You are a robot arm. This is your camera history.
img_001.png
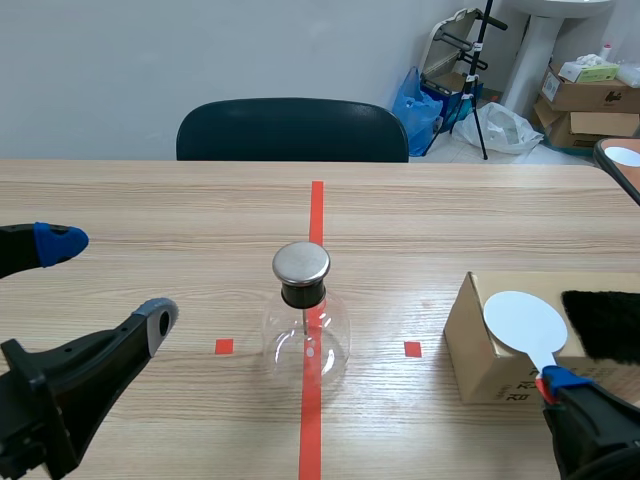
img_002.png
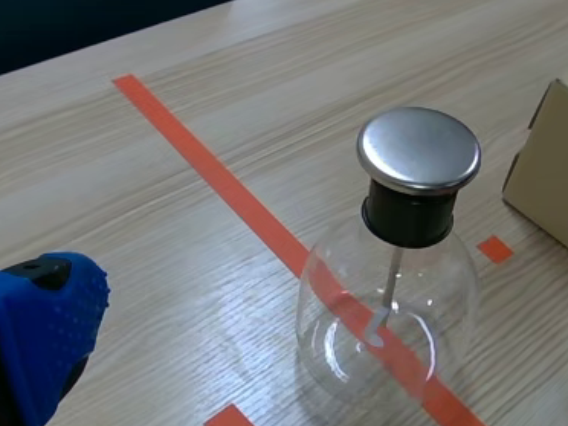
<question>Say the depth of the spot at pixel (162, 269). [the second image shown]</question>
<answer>roughly 38.9 centimetres</answer>
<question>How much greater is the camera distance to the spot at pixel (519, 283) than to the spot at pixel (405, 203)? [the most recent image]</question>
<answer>roughly 14.9 centimetres</answer>
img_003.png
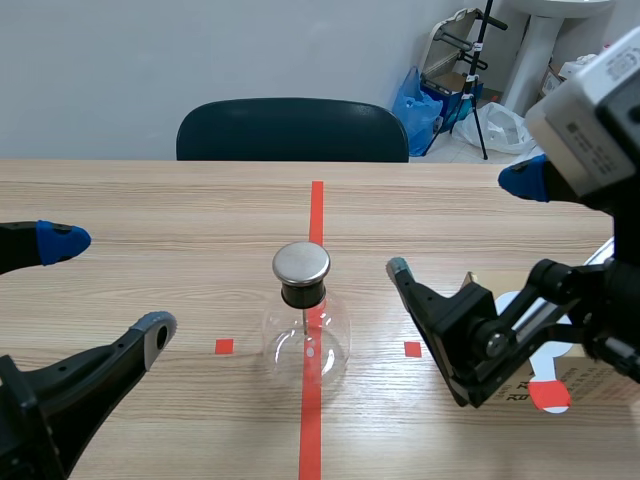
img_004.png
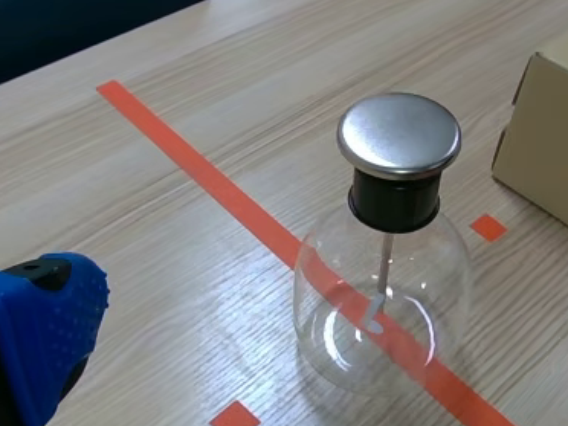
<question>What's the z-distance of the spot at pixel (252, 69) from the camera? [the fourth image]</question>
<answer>roughly 54.6 centimetres</answer>
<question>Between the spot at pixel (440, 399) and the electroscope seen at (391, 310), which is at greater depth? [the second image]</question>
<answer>the spot at pixel (440, 399)</answer>
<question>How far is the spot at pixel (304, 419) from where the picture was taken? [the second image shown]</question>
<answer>roughly 31.8 centimetres</answer>
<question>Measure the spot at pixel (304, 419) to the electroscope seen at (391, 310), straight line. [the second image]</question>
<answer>roughly 8.5 centimetres</answer>
